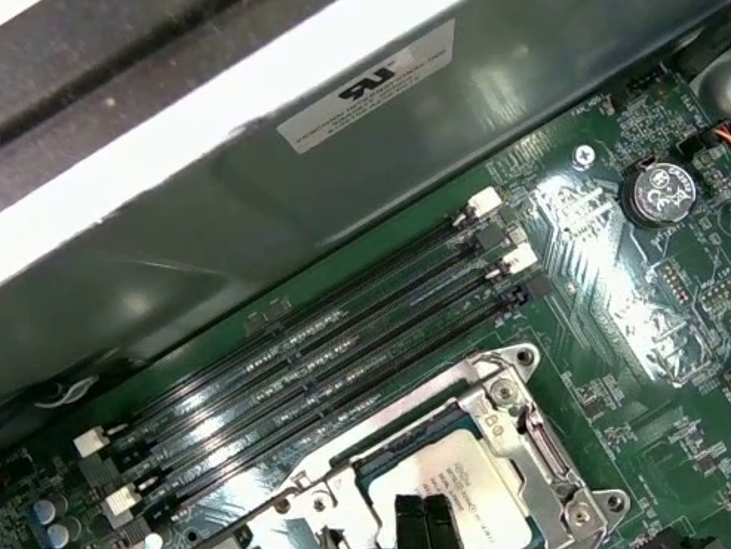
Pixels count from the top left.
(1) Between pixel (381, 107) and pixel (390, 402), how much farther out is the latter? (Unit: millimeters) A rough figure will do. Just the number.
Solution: 92
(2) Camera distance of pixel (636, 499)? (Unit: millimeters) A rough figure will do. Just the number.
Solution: 188
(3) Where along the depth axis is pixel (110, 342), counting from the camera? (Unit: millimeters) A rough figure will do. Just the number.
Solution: 157
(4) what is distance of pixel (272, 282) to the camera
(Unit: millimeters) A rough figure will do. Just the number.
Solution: 197
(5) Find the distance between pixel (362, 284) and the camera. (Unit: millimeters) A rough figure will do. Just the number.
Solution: 196
